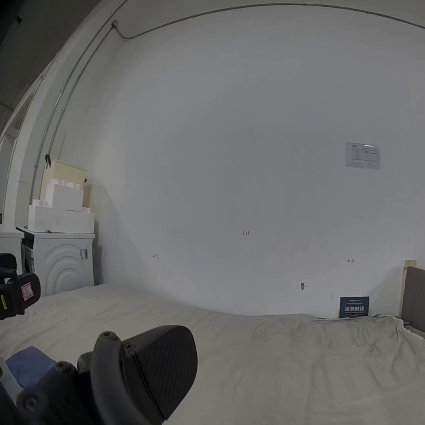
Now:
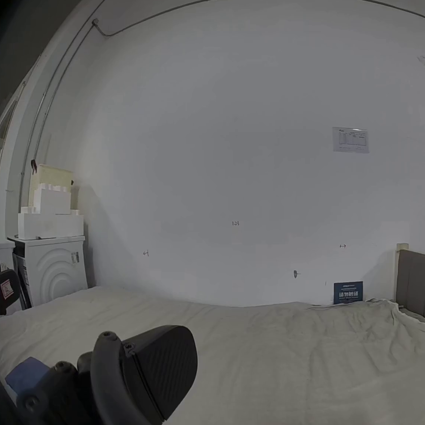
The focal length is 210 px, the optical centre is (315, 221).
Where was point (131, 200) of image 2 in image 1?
[144, 203]
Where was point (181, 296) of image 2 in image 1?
[187, 301]
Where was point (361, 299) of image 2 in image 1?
[366, 314]
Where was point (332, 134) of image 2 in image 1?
[345, 149]
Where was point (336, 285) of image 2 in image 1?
[343, 299]
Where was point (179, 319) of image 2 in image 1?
[182, 322]
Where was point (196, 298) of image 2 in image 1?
[202, 304]
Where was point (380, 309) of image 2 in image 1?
[385, 325]
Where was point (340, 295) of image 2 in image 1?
[346, 309]
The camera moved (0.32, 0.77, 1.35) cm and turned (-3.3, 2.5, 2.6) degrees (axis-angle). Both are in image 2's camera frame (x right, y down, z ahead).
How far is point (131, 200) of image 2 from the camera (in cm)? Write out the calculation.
Match in image 1: (144, 203)
Lens distortion: too large to triangulate
Depth by eye ≈ 105.4 cm
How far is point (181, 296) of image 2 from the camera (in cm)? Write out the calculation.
Match in image 1: (187, 301)
Lens distortion: too large to triangulate
Depth by eye ≈ 108.1 cm
